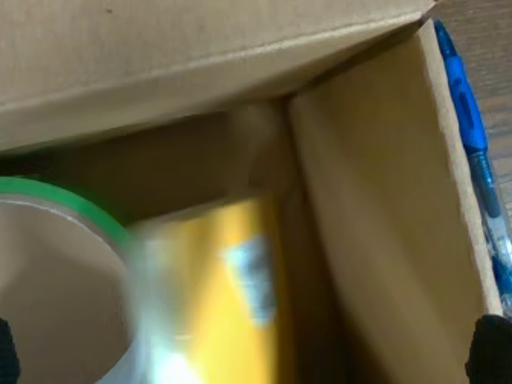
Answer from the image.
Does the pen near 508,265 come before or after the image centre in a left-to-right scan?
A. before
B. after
B
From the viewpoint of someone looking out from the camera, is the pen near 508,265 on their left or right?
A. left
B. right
B
